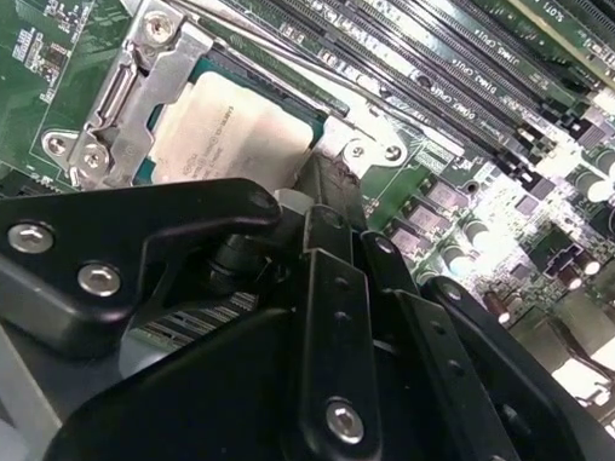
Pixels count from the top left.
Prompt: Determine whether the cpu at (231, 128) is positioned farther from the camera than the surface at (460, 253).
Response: no

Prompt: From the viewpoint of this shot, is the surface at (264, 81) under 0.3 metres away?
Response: yes

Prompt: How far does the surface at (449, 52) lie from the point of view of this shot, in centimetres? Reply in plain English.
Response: The distance between the lens and the surface at (449, 52) is 14.5 centimetres.

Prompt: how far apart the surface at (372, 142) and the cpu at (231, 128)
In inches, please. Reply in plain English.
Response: The cpu at (231, 128) lies at a distance from the surface at (372, 142) of about 1.8 inches.

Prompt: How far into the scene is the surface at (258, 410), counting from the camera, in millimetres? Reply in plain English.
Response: The range from the camera to the surface at (258, 410) is 68 millimetres.

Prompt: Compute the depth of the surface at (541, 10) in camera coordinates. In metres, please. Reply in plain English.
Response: The surface at (541, 10) sits 0.141 metres from the camera.

